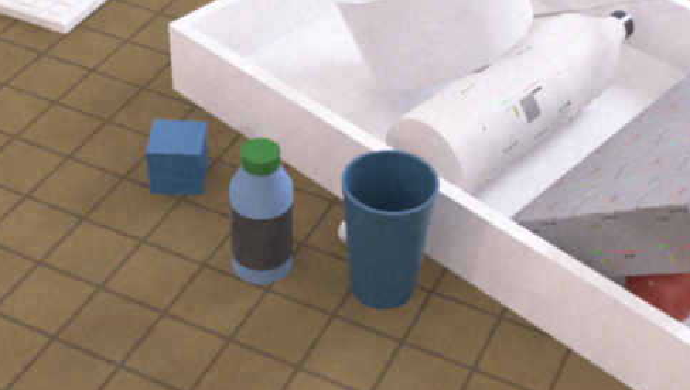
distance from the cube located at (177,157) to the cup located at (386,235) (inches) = 8.9
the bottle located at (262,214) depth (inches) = 35.1
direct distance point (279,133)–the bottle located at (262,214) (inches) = 6.5
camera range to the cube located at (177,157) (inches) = 39.0
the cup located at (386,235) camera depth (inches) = 33.8
